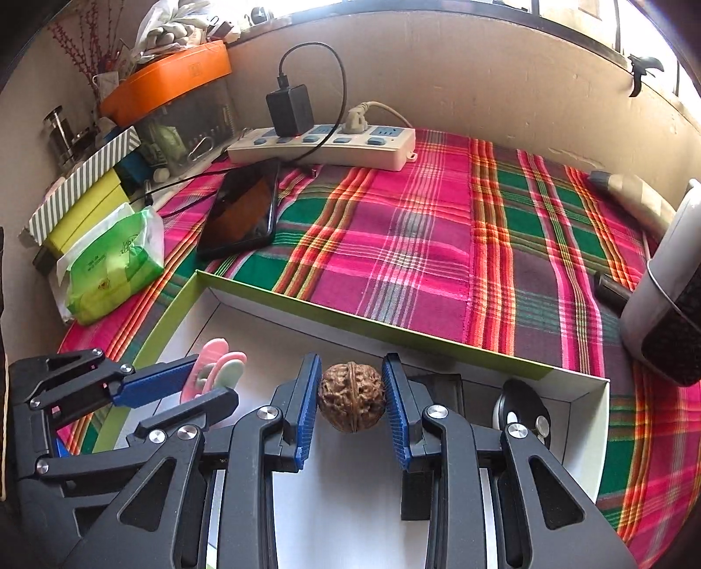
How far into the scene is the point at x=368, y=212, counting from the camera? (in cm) about 21.5 cm
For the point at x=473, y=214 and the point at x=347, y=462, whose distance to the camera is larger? the point at x=473, y=214
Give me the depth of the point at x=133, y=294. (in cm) about 19.8 cm
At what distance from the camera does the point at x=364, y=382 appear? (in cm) about 10.3 cm
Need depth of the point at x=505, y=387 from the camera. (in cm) about 10.0 cm
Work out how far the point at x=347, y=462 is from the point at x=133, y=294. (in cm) about 23.7 cm
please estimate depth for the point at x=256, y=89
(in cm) about 37.0 cm
